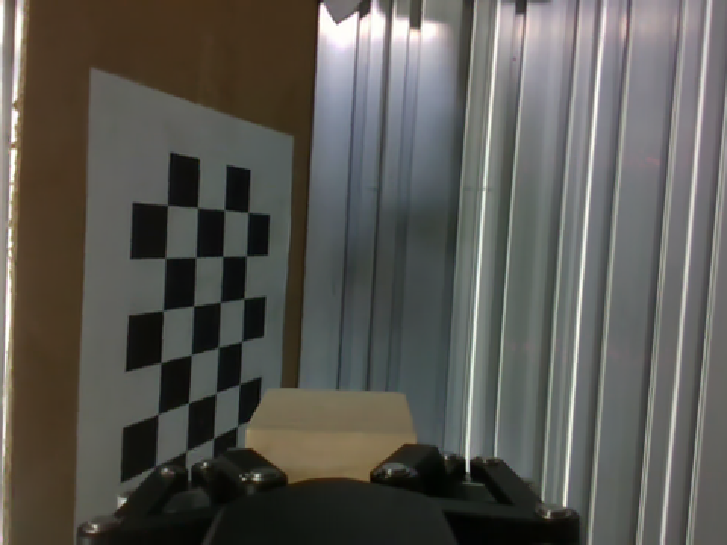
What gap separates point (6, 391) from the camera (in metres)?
0.286

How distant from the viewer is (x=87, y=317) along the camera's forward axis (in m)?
0.322

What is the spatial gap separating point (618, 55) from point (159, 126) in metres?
0.359

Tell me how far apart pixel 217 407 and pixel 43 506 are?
0.145 m

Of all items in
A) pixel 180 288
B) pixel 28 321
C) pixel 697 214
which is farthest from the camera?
pixel 697 214

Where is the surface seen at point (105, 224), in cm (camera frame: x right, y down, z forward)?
(-12.5, -2.3, 32.8)

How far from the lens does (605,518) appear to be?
556 mm

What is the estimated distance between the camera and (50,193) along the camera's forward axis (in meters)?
0.296

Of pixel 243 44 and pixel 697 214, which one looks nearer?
pixel 243 44

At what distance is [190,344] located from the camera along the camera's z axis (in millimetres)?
405

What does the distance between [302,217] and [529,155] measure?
18.4 centimetres

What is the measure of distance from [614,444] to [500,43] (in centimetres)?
32.7

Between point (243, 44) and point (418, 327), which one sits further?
point (418, 327)

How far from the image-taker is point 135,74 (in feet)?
1.120

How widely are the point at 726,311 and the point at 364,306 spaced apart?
0.280 metres

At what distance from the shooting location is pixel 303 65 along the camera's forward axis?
516mm

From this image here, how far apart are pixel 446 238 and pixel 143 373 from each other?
267 mm

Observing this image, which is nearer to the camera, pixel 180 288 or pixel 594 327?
pixel 180 288

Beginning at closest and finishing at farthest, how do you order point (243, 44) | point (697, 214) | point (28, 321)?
point (28, 321)
point (243, 44)
point (697, 214)

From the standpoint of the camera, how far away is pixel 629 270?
0.543 m

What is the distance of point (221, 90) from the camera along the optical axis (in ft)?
1.364

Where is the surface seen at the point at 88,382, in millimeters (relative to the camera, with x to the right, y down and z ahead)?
(-133, 53, 327)

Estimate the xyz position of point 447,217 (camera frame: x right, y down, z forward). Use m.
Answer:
(0.066, -0.044, 0.541)
